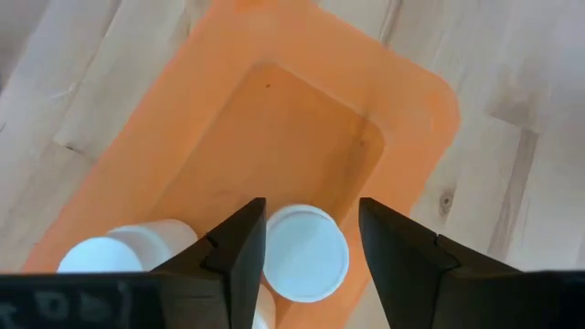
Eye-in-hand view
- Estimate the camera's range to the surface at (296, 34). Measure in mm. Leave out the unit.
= 209
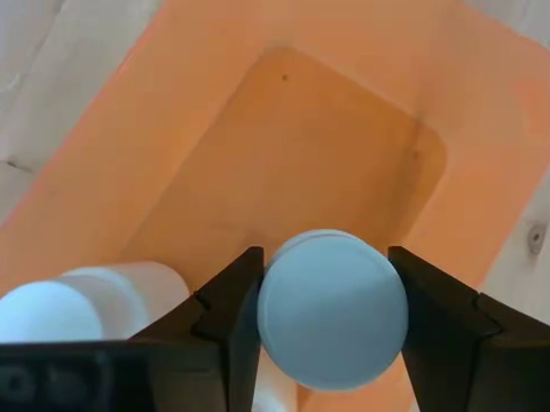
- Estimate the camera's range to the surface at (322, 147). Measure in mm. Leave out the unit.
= 179
